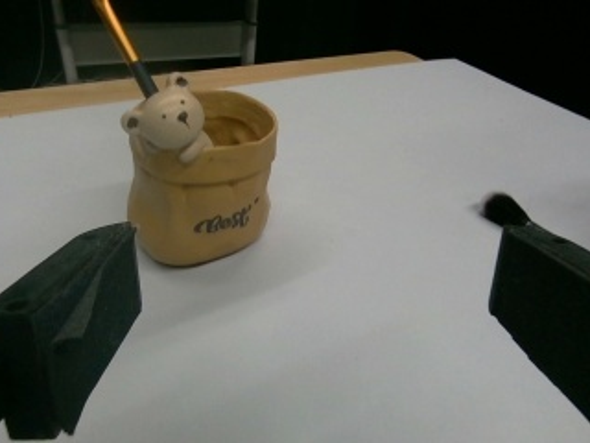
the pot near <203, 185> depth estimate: 19.6 cm
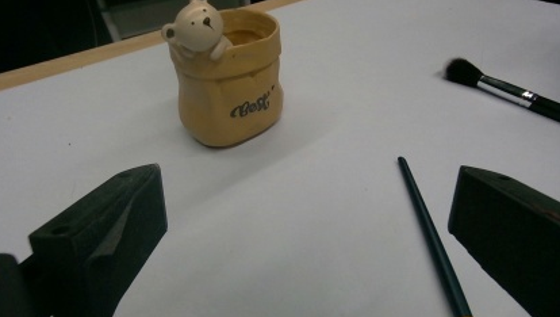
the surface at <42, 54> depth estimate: 128.7 cm
